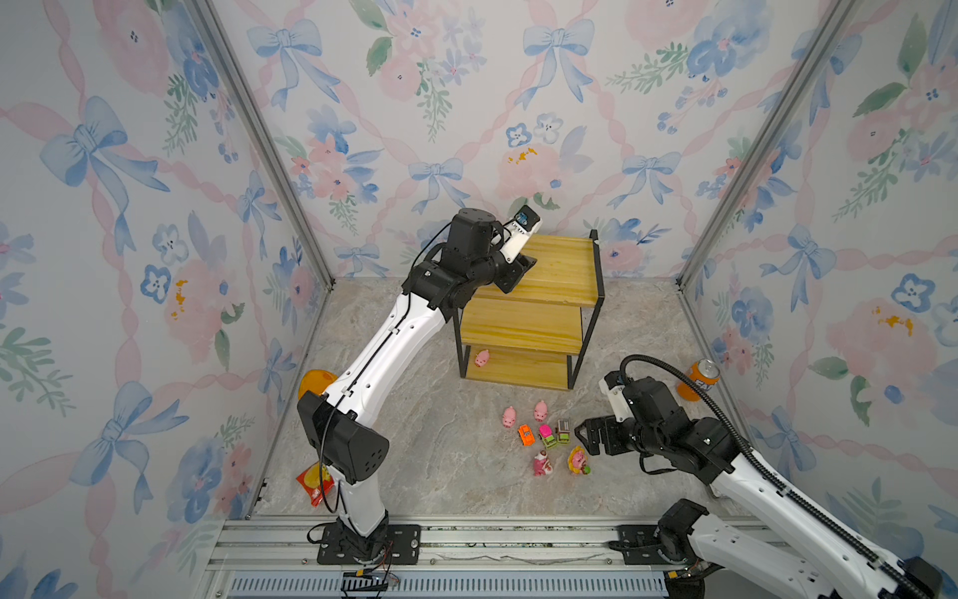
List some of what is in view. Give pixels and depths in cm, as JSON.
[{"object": "pink figure toy", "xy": [542, 466], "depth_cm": 81.7}, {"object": "green pink toy truck", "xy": [545, 431], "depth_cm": 87.8}, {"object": "orange toy car", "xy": [527, 438], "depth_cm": 87.7}, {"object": "pink yellow doll toy", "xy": [578, 460], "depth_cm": 81.7}, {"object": "pink pig toy on shelf", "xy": [480, 360], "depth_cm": 99.7}]
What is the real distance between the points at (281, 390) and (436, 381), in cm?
41.7
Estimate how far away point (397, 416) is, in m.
0.932
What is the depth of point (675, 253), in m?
1.184
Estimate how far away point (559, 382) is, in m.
0.979
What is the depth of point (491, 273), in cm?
61.0
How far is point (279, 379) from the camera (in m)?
0.995
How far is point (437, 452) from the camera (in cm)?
87.8
